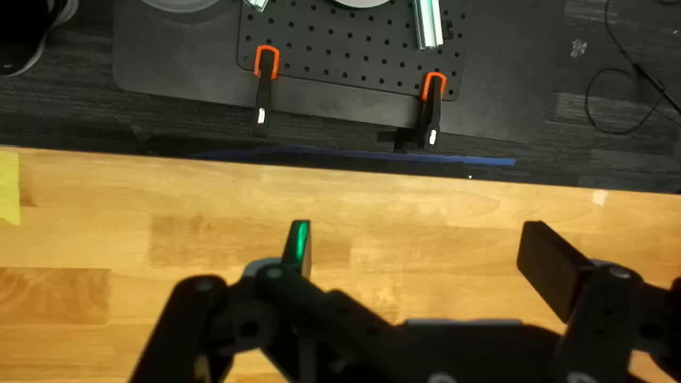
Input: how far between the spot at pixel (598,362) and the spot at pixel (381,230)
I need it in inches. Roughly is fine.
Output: 20 in.
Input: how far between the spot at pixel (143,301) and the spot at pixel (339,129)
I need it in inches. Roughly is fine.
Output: 38 in.
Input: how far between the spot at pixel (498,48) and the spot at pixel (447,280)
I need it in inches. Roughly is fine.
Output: 14 in.
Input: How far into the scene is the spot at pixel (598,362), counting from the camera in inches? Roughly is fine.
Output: 3 in.
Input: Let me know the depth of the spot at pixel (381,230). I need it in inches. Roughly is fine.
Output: 22 in.
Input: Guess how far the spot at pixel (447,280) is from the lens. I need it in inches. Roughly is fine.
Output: 24 in.
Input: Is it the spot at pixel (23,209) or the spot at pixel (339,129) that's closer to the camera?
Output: The spot at pixel (23,209).
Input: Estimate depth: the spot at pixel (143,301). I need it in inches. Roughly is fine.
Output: 21 in.
